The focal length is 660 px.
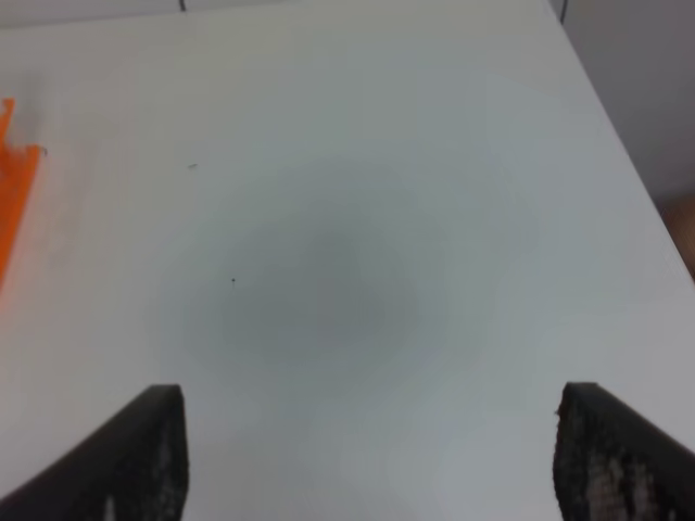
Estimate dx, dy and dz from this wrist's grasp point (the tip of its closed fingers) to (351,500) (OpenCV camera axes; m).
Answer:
(-0.002, 0.103, 0.248)

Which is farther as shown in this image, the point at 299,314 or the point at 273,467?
the point at 299,314

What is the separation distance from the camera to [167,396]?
0.110 m

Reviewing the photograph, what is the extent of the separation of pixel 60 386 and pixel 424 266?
0.822ft

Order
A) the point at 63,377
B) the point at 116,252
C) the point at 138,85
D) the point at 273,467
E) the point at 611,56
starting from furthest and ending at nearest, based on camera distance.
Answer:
the point at 611,56
the point at 138,85
the point at 116,252
the point at 63,377
the point at 273,467

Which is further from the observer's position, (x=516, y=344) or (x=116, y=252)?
(x=116, y=252)

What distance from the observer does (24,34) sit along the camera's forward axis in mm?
661

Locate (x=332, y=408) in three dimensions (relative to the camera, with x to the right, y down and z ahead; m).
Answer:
(-0.010, 0.089, 0.402)

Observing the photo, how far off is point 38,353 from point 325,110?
0.300 m

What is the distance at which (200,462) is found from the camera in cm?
38.4

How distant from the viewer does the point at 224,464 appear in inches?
15.09

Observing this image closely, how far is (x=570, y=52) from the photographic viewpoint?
24.18 inches

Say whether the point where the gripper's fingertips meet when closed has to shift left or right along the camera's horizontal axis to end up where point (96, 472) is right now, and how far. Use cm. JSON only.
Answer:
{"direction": "left", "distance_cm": 3.5}

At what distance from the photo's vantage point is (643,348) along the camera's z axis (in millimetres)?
420

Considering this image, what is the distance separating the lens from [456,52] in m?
0.621

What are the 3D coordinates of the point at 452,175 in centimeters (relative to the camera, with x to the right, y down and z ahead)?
(8.1, -6.8, 52.2)

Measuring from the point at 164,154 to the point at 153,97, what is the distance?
7.8 cm

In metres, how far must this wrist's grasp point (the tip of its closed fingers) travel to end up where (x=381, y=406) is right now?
0.288

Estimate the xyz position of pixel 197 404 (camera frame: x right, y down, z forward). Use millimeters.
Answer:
(-94, 88, 408)

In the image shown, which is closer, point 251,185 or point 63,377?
point 63,377

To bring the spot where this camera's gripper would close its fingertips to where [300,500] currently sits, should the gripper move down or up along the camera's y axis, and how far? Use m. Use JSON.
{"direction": "down", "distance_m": 0.103}

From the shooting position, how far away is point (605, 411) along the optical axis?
0.338 feet

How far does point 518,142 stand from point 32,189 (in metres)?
0.391

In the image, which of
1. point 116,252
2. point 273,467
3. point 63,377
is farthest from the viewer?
point 116,252

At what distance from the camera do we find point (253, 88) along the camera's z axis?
1.964 feet

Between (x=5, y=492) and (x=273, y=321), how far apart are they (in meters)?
0.182

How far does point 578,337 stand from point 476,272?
0.259 ft
